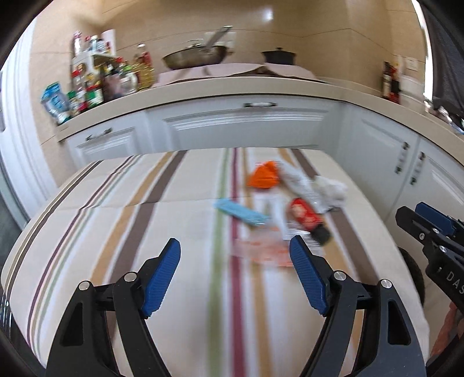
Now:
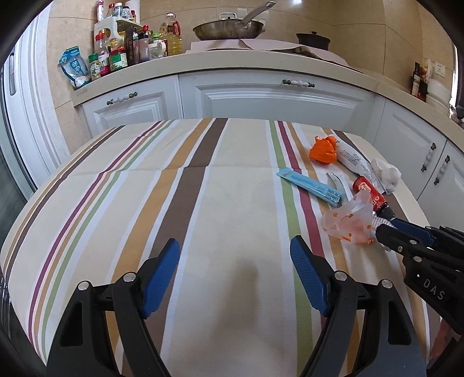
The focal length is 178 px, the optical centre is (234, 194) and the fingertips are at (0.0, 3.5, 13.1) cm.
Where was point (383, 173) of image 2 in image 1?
[325, 191]
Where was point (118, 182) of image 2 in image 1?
[93, 217]
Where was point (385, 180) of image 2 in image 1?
[329, 197]
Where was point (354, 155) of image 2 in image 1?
[296, 176]
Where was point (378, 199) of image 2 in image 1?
[314, 219]
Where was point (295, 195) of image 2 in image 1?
[227, 224]
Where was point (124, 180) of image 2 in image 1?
[97, 216]
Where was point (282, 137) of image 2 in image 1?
[232, 165]
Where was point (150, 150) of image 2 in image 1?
[119, 187]
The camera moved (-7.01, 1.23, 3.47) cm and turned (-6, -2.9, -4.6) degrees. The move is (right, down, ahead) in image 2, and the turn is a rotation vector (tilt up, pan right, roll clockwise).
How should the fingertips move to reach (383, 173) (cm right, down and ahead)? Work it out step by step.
Same point in image 1: (325, 191)
Lens distortion: too large to triangulate
Depth by eye ≈ 18.6 cm
Right of the camera ≈ 21.2 cm
Down from the camera ≈ -3.0 cm
From the fingertips = (right, down, depth) - fingertips = (21.2, -3.0, 18.6) - (0.0, 3.5, 13.1) = (21.2, -6.5, 5.5) cm
Between the fingers? no
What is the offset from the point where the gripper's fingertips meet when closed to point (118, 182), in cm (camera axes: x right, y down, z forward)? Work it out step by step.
Same point in image 1: (93, 217)
Lens distortion: too large to triangulate
Depth by eye ≈ 22.1 cm
Right of the camera ≈ -17.0 cm
Down from the camera ≈ -1.8 cm
From the fingertips = (right, down, depth) - fingertips = (-17.0, -1.8, 22.1) - (0.0, 3.5, 13.1) = (-17.0, -5.3, 9.0) cm
Between the fingers? no
